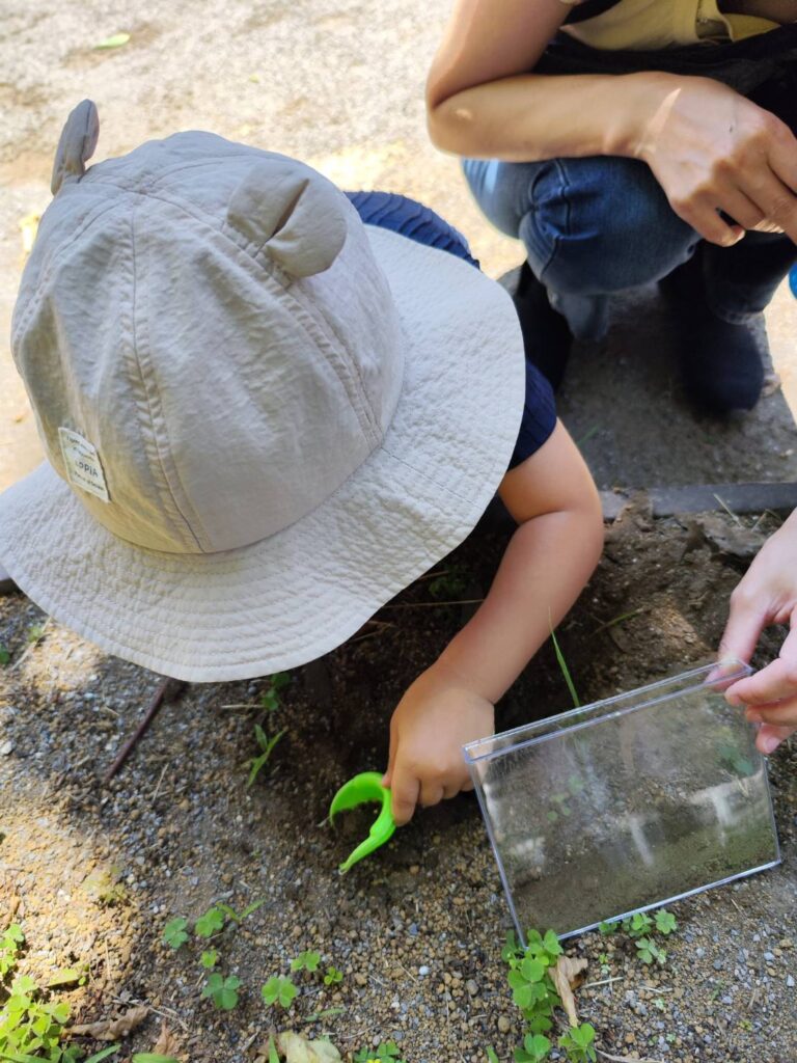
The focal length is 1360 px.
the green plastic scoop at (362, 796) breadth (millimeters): 50
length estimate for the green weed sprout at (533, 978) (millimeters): 65
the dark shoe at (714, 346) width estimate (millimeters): 77
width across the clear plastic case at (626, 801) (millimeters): 162
